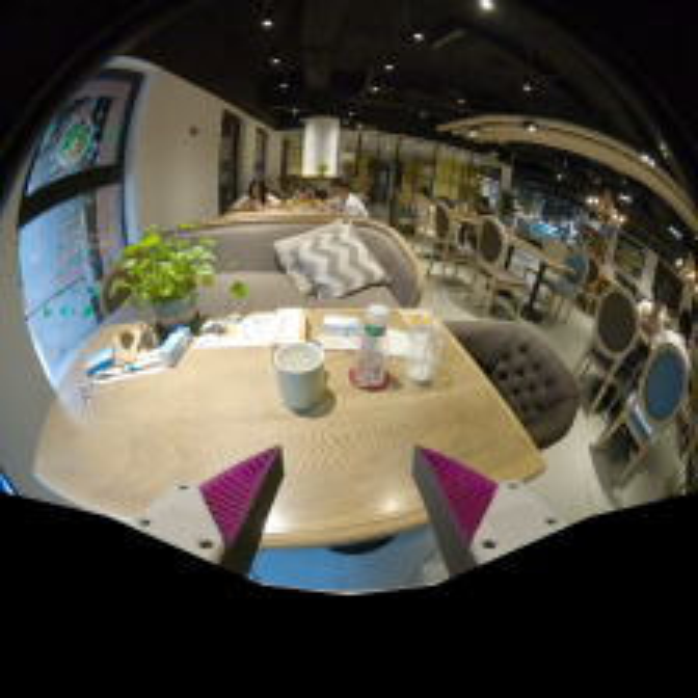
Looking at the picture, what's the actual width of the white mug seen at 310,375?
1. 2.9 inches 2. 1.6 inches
1
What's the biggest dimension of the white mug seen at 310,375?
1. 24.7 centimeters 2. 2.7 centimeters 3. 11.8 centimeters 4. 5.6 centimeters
3
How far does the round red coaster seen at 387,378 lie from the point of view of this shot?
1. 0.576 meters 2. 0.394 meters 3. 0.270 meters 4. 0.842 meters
1
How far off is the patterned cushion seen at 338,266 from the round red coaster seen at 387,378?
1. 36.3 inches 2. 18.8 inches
1
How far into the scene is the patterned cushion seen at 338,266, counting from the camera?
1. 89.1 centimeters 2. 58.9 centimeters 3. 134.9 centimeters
3
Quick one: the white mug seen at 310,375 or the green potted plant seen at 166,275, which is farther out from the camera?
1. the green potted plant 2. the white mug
1
